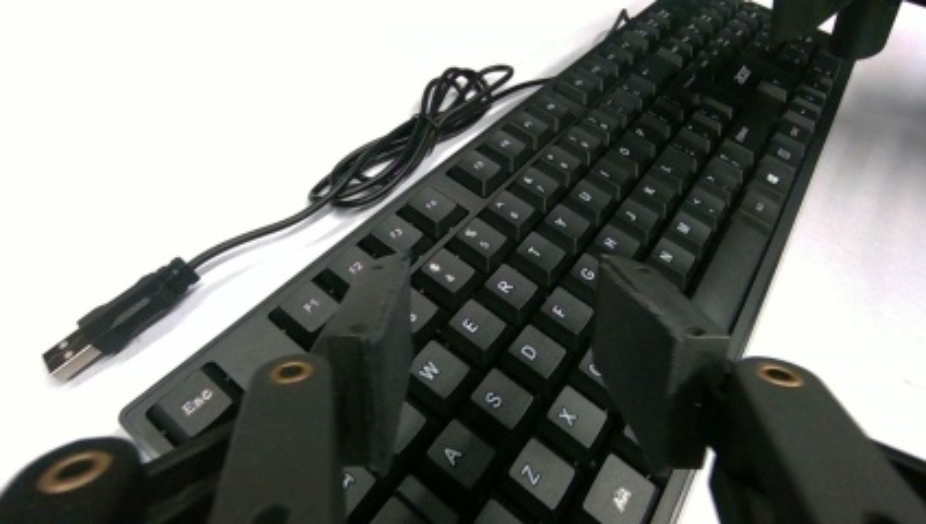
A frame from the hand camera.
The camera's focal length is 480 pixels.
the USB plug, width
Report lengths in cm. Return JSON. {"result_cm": 1.2}
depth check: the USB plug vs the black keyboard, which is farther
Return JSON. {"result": "black keyboard"}
